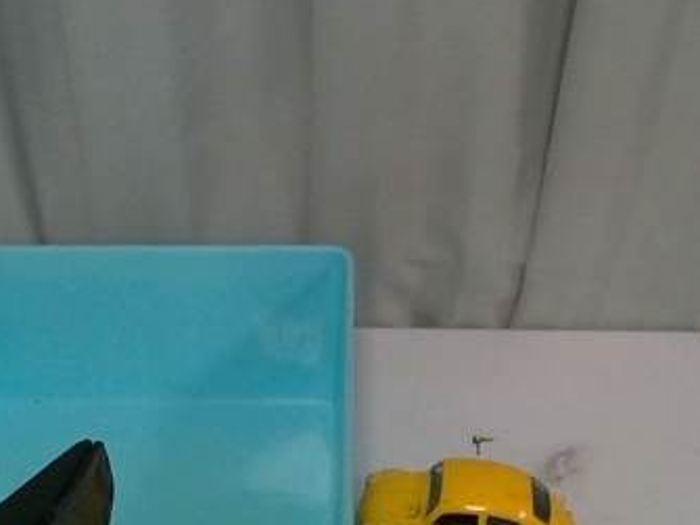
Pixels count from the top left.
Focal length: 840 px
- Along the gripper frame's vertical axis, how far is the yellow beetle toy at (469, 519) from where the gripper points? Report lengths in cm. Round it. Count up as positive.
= -22
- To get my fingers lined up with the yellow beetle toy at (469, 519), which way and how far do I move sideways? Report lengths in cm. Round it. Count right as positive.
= +4
